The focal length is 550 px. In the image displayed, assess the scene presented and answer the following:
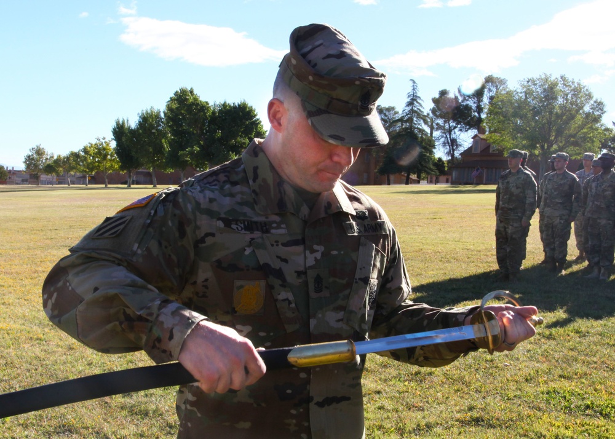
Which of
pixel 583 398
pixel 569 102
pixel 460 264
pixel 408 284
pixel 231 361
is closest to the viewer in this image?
pixel 231 361

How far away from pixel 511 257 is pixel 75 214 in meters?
21.3

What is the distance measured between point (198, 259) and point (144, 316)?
40 centimetres

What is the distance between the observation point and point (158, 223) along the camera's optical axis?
5.88 feet

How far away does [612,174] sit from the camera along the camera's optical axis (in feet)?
38.6

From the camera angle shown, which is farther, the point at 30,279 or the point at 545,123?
the point at 545,123

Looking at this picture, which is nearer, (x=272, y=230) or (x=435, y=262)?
(x=272, y=230)

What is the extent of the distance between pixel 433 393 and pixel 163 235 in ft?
14.6

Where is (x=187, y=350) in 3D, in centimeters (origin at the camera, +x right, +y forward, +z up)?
(-31, 142, -34)

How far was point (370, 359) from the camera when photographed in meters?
6.48

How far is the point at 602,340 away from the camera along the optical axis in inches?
282

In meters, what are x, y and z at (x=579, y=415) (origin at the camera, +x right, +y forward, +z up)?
(2.52, 5.05, -1.82)

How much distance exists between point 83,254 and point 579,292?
10040mm

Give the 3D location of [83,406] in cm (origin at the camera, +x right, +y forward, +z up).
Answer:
(-210, 512, -176)

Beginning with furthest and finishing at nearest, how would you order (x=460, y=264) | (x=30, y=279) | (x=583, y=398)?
(x=460, y=264) > (x=30, y=279) > (x=583, y=398)

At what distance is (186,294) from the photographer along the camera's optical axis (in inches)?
76.9

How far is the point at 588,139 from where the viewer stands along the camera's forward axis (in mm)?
56125

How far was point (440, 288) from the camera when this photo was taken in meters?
9.98

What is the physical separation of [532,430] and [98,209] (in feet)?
91.5

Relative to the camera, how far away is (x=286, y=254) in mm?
1993

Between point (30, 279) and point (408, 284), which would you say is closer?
point (408, 284)

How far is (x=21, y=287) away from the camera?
9930 millimetres

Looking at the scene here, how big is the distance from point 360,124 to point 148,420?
396 centimetres
